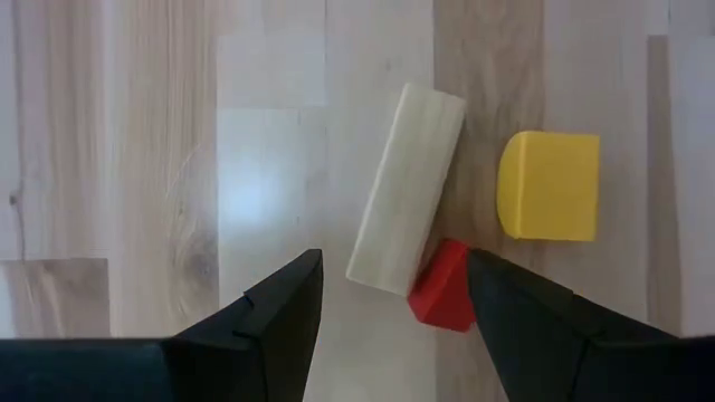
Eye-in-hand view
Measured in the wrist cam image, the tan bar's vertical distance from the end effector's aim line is 14 millimetres up.
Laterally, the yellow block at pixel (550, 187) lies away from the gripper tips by 57 millimetres right.
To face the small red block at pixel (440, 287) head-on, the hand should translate 18 millimetres right and 16 millimetres down.
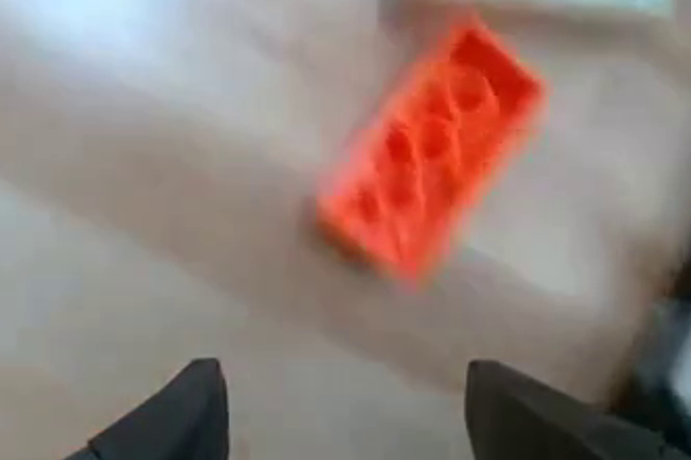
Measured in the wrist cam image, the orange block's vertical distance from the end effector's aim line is 23 millimetres up.
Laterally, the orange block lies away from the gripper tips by 27 millimetres right.
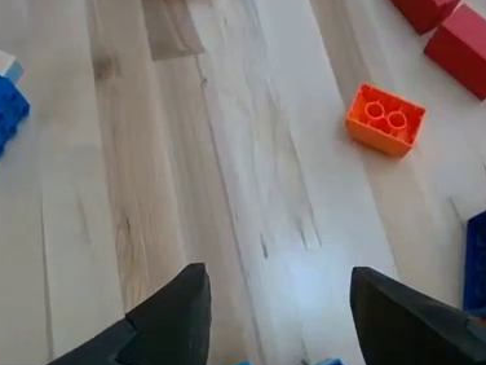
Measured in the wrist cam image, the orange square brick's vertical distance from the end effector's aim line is 13 millimetres up.
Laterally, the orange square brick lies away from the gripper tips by 82 millimetres right.
